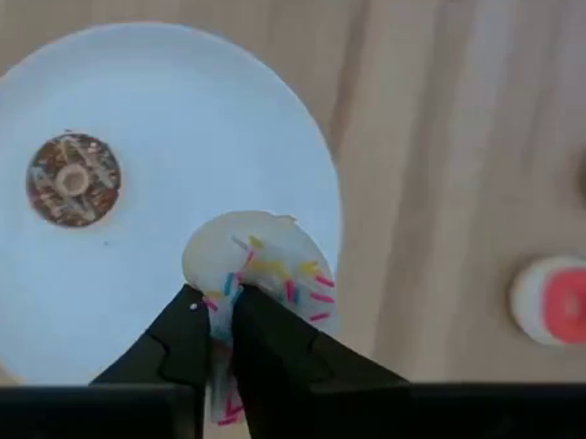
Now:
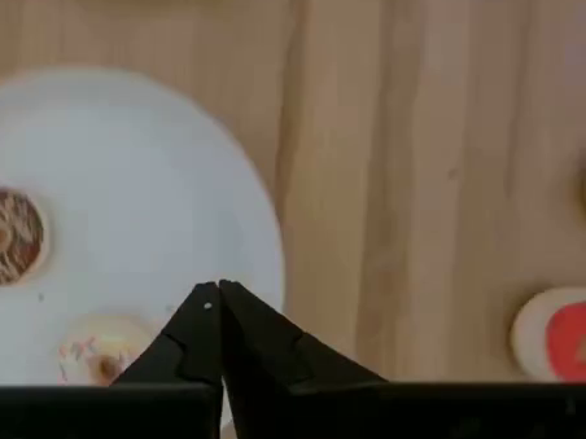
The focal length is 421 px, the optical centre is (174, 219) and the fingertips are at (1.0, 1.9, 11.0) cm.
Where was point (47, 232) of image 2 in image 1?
[123, 180]
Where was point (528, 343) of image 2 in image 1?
[525, 302]
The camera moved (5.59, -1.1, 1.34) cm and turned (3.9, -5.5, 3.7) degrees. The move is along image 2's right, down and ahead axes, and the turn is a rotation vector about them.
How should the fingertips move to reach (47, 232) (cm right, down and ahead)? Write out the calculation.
Same point in image 1: (123, 180)
Lens distortion: small
With the camera's turn undone = (123, 180) rotated by (-3.9, 5.5, -3.7) degrees = (162, 211)
Disparity in x = 162 - 47 = 115 px
Pixels from centre = 162 - 174 = -12 px
Depth = (focal length * move right - pixels from centre * move ahead) / disparity = (421 * 5.59 - (-12) * 1.34) / 115 = (2353.39 - (-16.08)) / 115 = 2369.47 / 115 = 20.6 cm
Right of the camera = (x - centre x) * depth / focal length = (47 - 174) * 20.6 / 421 = -6.2 cm
Down from the camera = (y - centre y) * depth / focal length = (232 - 219) * 20.6 / 421 = 0.6 cm
From the fingertips = (right, down, depth) - fingertips = (-6.2, 0.6, 20.6) - (1.0, 1.9, 11.0) = (-7.2, -1.3, 9.6) cm
Would closing now pinch that exact spot? no
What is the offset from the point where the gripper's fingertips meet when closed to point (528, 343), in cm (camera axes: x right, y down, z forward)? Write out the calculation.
Same point in image 1: (525, 302)
Lens distortion: small
With the camera's turn undone = (525, 302) rotated by (-3.9, 5.5, -3.7) degrees = (612, 315)
Disparity in x = 612 - 528 = 84 px
Pixels from centre = 612 - 174 = 438 px
Depth = (focal length * move right - pixels from centre * move ahead) / disparity = (421 * 5.59 - 438 * 1.34) / 84 = (2353.39 - 586.92) / 84 = 1766.47 / 84 = 21.0 cm
Right of the camera ~ 17.9 cm
Down from the camera ~ 6.3 cm
From the fingertips = (right, down, depth) - fingertips = (17.9, 6.3, 21.0) - (1.0, 1.9, 11.0) = (16.9, 4.4, 10.0) cm
Would closing now pinch that exact spot? no
